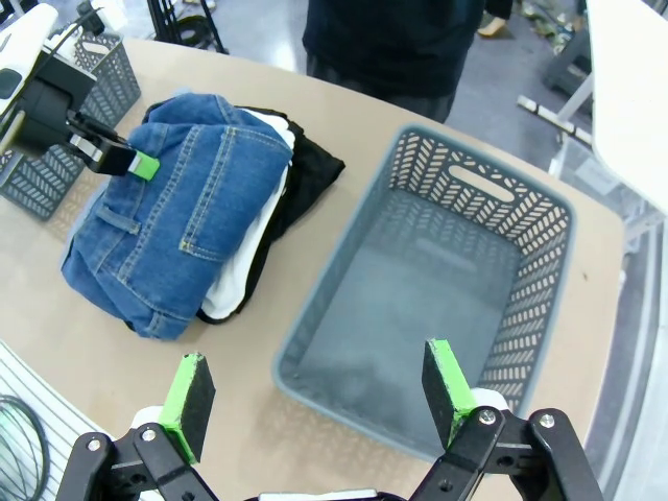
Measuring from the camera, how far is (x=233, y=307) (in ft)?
1.357

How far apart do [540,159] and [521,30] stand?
1101mm

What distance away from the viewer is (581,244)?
48.6cm

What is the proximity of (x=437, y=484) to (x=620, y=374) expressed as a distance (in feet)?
5.837

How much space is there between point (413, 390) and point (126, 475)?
14.75 inches

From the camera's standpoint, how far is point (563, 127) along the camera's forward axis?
64.58 inches

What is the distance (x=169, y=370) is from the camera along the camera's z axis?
0.415 meters

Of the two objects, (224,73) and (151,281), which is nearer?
(151,281)

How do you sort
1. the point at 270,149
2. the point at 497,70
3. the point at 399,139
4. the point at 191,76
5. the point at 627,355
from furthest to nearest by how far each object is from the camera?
1. the point at 497,70
2. the point at 627,355
3. the point at 191,76
4. the point at 399,139
5. the point at 270,149

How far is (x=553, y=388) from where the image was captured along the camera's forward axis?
1.371 feet

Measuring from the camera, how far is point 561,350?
1.427ft

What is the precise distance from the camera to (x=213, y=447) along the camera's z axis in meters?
0.388

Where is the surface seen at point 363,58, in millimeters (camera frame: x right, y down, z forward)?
(54, -368, 632)

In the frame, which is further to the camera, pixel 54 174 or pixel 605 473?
pixel 605 473

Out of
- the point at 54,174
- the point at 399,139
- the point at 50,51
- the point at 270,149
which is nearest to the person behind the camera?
the point at 50,51

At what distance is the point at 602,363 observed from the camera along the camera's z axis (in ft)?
1.402

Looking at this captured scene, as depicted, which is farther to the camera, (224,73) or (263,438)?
(224,73)

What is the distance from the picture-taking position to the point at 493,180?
1.310ft

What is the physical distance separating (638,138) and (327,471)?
0.843 metres

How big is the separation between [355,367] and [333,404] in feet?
0.215

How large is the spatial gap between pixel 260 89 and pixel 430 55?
0.296m

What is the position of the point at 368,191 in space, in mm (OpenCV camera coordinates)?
(33, -64, 358)

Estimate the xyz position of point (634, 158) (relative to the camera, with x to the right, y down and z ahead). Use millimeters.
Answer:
(594, -200, 565)
